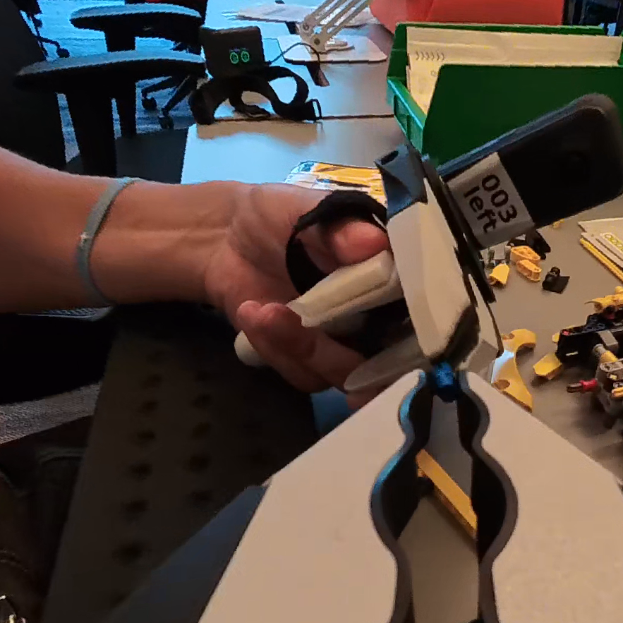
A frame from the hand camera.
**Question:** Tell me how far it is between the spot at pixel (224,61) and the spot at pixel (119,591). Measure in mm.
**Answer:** Approximately 848mm.

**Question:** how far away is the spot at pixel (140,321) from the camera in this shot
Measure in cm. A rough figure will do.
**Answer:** Maybe 36cm.

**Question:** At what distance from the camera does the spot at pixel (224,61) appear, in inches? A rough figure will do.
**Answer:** It's about 37in away.

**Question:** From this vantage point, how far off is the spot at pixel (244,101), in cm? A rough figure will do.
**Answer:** Its depth is about 84cm.

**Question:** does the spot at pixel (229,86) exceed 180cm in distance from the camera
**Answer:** No.

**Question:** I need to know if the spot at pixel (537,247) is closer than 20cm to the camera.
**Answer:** No.

